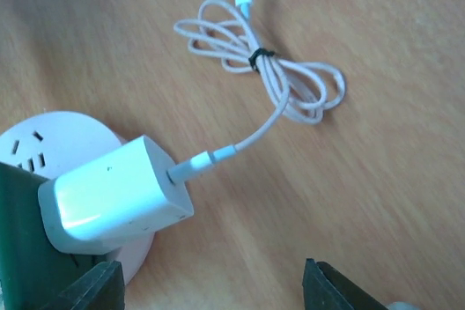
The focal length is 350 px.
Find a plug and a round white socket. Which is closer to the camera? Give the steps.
Plug: pixel (118, 199), depth ≈ 11.1 cm
Round white socket: pixel (51, 143), depth ≈ 17.6 cm
Compare the depths: 11.1 < 17.6
Closer to the camera: plug
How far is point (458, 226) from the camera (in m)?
0.149
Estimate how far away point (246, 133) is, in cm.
18.5
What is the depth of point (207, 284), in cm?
16.5
